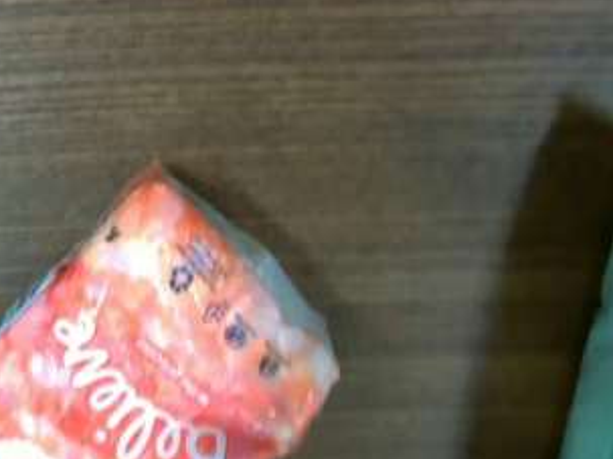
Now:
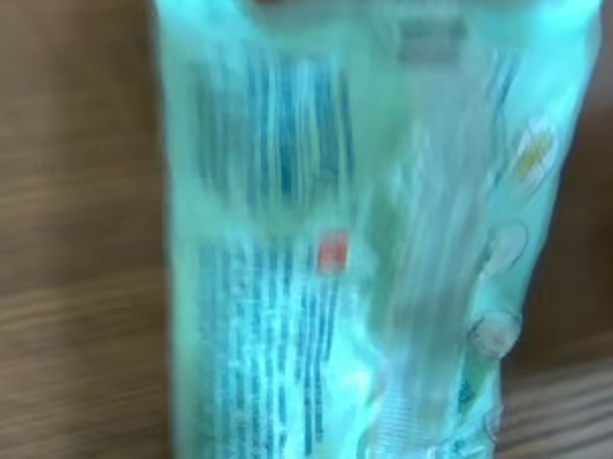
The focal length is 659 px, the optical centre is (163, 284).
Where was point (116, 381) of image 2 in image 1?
[498, 441]
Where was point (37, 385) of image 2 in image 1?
[435, 432]
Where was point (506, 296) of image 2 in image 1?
out of view
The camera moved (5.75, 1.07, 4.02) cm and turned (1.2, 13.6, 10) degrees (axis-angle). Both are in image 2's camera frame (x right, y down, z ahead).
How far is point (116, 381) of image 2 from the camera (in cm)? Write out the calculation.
Same point in image 1: (498, 441)
Lens distortion: small
Without the rotation = (498, 441) rotated by (-1.2, -13.6, -10) degrees = (342, 398)
Parallax in x = 342 − 116 = 226 px
Pixels from centre = 342 − 163 = 179 px
Depth = (focal length × move right − pixels from centre × move ahead) ÷ parallax = (659 × 5.75 − 179 × 4.02) ÷ 226 = (3789.25 − 719.58) ÷ 226 = 3069.67 ÷ 226 = 13.6 cm
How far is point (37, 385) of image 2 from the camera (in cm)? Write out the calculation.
Same point in image 1: (435, 432)
Lens distortion: small
Without the rotation = (435, 432) rotated by (-1.2, -13.6, -10) degrees = (288, 403)
Parallax in x = 288 − 37 = 251 px
Pixels from centre = 288 − 163 = 125 px
Depth = (focal length × move right − pixels from centre × move ahead) ÷ parallax = (659 × 5.75 − 125 × 4.02) ÷ 251 = (3789.25 − 502.5) ÷ 251 = 3286.75 ÷ 251 = 13.1 cm
